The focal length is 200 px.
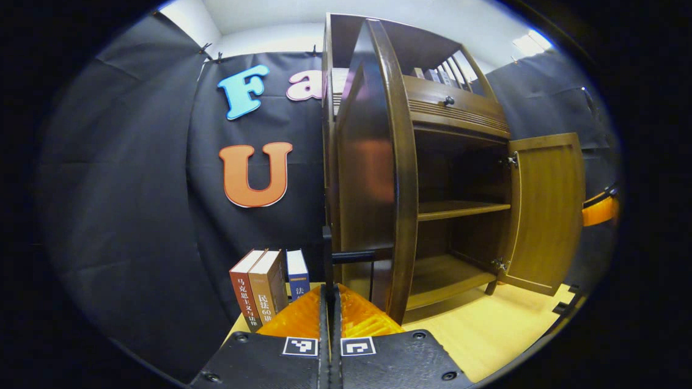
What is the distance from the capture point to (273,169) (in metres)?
0.733

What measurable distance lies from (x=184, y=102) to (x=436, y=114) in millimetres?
922

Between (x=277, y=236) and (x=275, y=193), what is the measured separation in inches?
7.89

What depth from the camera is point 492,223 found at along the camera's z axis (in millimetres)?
522

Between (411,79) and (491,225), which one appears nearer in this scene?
(411,79)

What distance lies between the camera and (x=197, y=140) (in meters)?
0.635

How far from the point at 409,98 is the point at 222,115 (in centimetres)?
76.5

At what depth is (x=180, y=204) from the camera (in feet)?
1.796

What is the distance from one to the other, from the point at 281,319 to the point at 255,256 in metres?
0.363

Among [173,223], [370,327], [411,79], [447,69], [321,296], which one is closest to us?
[370,327]

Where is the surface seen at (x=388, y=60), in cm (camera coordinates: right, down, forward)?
(4.5, -15.0, 14.7)

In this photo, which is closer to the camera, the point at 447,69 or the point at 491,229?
the point at 491,229

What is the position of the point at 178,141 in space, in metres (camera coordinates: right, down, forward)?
(-0.651, -0.247, 0.535)

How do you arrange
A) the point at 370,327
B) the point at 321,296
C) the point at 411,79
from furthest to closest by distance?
the point at 411,79 > the point at 321,296 > the point at 370,327

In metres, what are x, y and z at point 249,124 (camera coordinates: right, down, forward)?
(-0.401, -0.344, 0.709)

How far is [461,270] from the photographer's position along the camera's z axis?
578mm

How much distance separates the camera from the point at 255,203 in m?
0.718

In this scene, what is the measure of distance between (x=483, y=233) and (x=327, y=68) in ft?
2.429

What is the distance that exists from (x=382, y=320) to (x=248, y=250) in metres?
0.788

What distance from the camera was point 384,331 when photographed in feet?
0.238

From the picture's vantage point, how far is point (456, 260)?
675 mm

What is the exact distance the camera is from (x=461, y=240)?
692 millimetres

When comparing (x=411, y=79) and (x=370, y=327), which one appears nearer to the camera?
(x=370, y=327)
